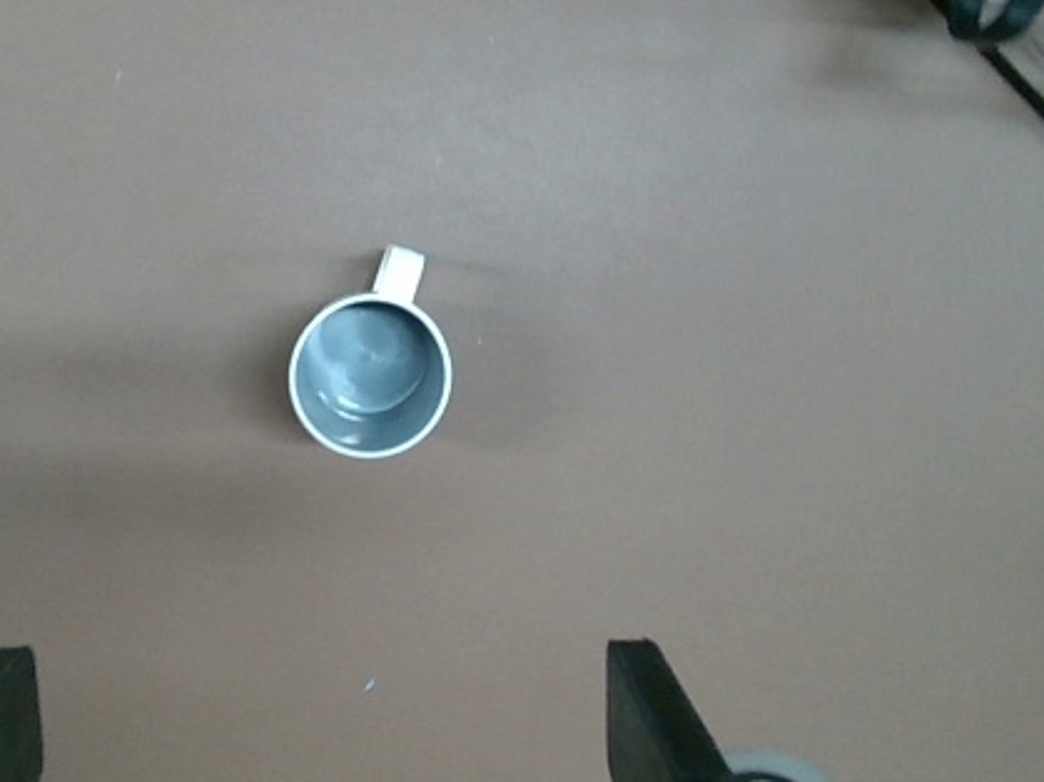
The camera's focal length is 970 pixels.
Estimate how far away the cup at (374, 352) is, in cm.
57.3
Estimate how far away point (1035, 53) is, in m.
0.57
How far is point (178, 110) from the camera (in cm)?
56.4
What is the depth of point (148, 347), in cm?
57.5
